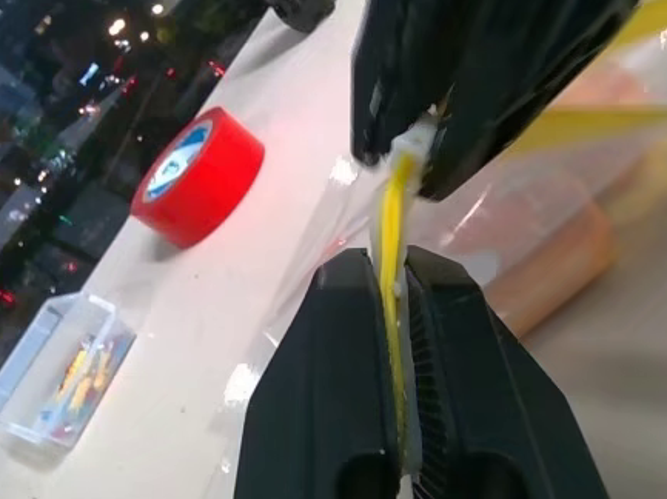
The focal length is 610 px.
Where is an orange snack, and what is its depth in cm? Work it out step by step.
Position in the image: (552, 265)
Endpoints: (538, 246), (576, 293)
Span in the image = sqrt((576 - 538)**2 + (293 - 246)**2) = 60 px
True span ~ 1.7 cm
Distance = focal length * true span / span in the image = 610 * 1.7 / 60 = 17.3 cm
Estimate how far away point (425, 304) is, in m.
0.074
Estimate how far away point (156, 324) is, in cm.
40.8
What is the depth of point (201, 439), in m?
0.277
